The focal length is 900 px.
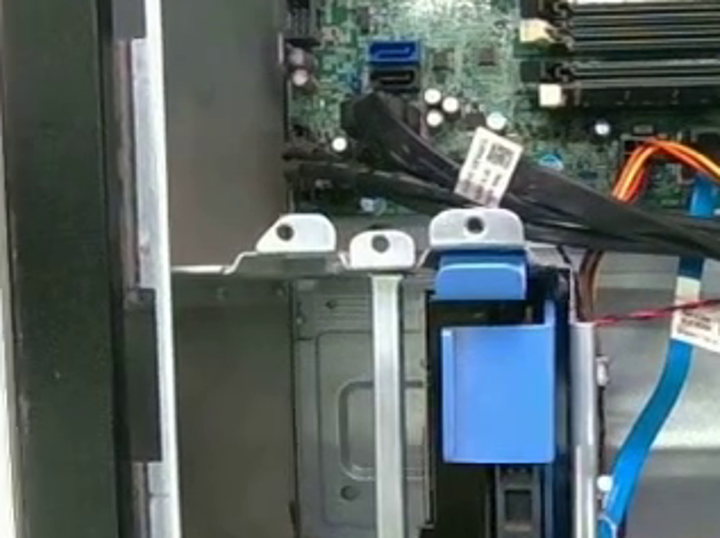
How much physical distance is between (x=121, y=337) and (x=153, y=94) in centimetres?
4.4

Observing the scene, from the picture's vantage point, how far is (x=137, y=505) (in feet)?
0.559

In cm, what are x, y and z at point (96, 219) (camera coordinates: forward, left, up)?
(16.7, 4.6, 0.8)

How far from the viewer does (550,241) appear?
24.7 cm

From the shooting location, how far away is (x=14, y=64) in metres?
0.171

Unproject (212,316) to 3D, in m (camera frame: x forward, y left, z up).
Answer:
(0.254, 0.040, -0.013)

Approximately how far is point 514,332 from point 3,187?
0.313 ft

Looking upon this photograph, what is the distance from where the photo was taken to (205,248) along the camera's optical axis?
0.779 ft

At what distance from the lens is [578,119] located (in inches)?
11.81

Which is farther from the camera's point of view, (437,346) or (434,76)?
(434,76)

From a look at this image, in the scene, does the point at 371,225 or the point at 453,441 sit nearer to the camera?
the point at 453,441

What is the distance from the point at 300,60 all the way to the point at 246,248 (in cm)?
8.1

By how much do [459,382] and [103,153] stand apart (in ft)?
0.248

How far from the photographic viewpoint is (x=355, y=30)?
0.320 m

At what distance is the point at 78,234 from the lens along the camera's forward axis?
168 millimetres

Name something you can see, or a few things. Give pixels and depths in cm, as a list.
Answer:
- disk [500, 384]: 16.8 cm
- drive cage [387, 473]: 17.5 cm

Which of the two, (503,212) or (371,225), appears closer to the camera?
(503,212)

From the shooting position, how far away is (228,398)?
263mm
